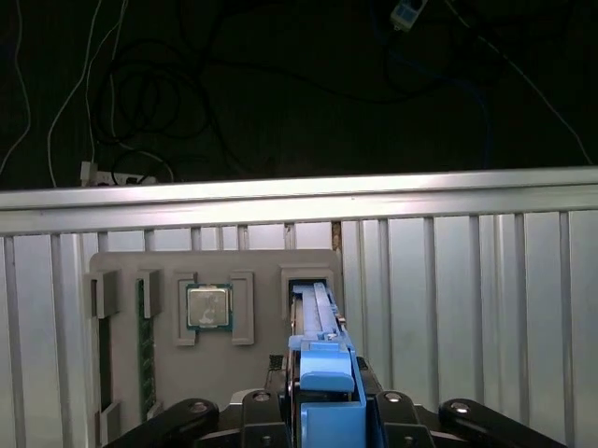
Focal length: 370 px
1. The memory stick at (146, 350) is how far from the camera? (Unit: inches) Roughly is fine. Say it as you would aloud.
Twelve inches
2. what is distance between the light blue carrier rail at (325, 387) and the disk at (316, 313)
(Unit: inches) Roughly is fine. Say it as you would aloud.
Three inches
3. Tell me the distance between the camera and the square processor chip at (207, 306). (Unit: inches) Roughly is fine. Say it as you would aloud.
Twelve inches
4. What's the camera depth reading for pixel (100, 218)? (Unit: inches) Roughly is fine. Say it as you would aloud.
Twelve inches
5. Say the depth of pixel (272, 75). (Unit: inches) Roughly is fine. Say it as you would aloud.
Forty-five inches
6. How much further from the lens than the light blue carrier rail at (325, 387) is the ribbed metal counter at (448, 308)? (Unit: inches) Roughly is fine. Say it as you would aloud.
Eight inches
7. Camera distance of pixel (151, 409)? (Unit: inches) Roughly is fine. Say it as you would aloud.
Twelve inches
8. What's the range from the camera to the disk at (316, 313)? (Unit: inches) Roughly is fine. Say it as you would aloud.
Eight inches
